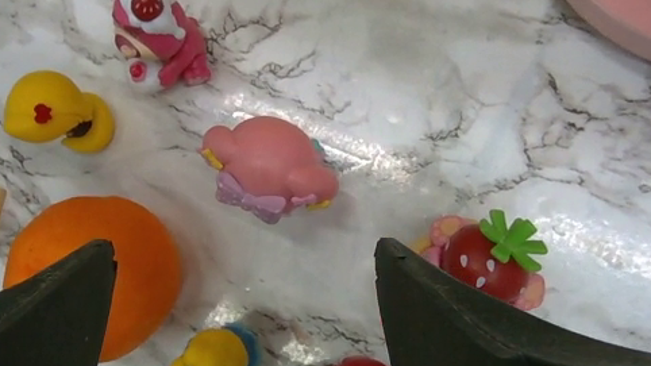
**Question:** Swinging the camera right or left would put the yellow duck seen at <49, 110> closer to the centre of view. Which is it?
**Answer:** left

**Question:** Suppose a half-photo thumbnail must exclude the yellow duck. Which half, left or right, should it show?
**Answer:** right

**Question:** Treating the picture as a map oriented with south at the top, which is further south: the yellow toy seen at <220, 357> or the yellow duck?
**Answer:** the yellow duck

